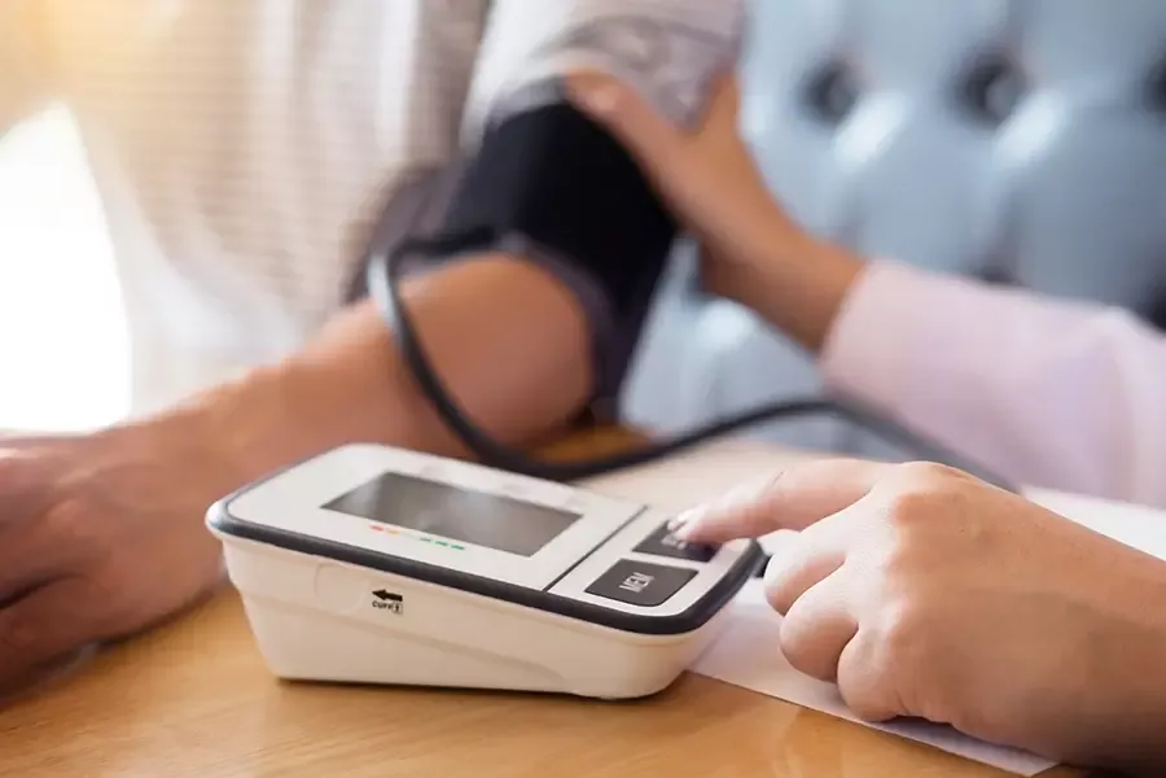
1. Camera-to-black blood pressure cuff located at 552,221 range? Tell me briefly.
Depth: 27.8 inches.
